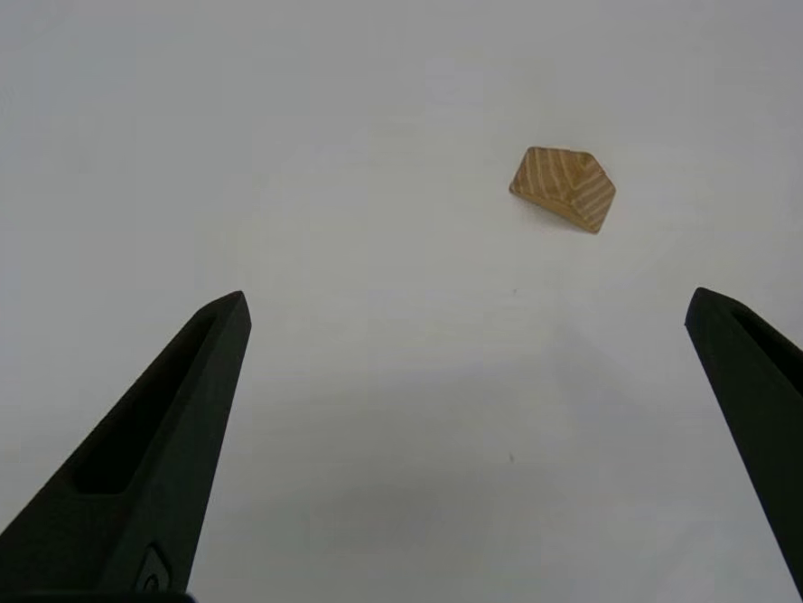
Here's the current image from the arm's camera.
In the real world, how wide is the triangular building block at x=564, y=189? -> ~1.2 in
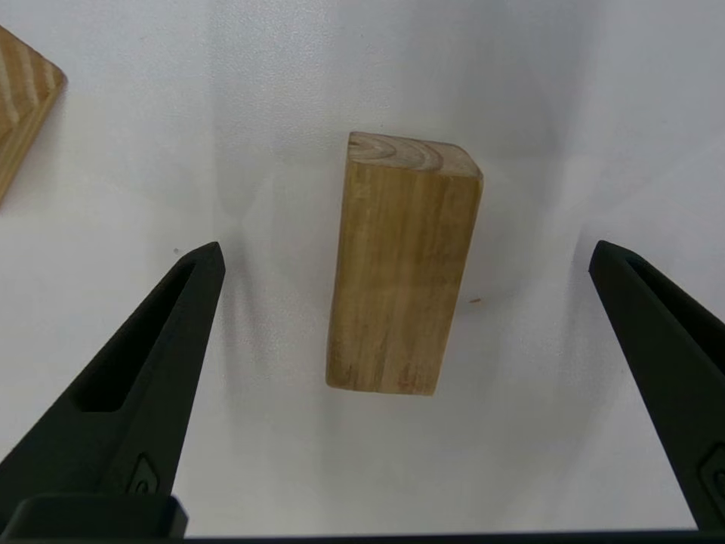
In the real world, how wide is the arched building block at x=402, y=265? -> ~1.1 in
